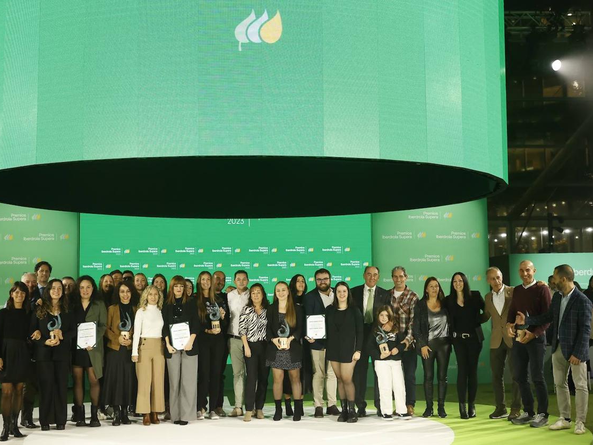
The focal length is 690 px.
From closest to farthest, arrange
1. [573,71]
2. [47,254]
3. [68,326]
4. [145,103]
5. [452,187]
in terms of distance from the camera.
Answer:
[145,103] → [452,187] → [68,326] → [47,254] → [573,71]

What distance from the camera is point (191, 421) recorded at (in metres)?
6.62

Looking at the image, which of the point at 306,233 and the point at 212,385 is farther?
the point at 306,233

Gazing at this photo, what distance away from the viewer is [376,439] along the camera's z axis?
5775mm

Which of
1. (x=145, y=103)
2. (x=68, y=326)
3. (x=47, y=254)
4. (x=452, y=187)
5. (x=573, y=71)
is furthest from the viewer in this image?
(x=573, y=71)

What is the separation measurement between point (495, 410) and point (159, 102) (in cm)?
610

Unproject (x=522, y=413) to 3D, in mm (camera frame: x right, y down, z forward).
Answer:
(2201, 1863, 6743)

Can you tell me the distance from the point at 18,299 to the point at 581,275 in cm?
779

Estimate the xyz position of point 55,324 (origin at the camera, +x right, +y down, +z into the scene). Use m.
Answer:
(-2.13, 0.90, 6.07)

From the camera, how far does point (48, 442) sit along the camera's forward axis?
570 centimetres

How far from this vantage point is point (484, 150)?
2.19 m

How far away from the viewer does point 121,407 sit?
6.50 meters

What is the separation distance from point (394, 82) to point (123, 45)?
2.41 feet

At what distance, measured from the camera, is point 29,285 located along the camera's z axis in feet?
21.4

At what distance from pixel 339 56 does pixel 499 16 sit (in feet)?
3.20

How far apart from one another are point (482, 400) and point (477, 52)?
7068 mm

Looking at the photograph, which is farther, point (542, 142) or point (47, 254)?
point (542, 142)

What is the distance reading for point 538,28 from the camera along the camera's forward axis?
12361 millimetres

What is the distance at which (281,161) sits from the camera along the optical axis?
3.41 meters

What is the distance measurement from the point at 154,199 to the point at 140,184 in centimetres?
25

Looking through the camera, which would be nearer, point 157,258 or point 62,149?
point 62,149

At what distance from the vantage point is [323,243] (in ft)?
32.4

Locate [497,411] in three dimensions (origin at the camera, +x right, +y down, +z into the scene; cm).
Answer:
(198, 186, 683)
